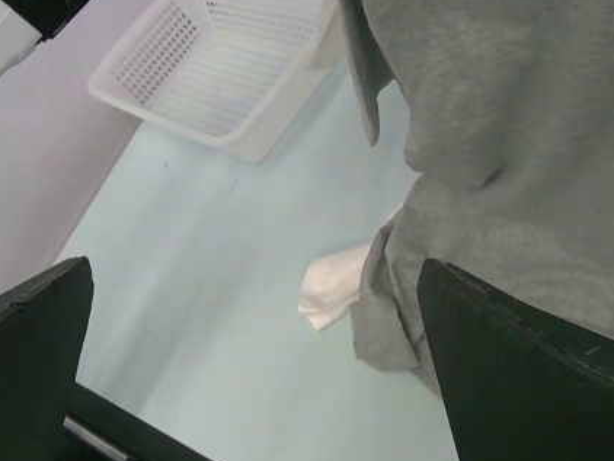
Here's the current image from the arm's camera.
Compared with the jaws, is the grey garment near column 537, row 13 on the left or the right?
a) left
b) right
b)
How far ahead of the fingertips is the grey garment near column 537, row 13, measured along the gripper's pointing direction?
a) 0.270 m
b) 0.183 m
b)
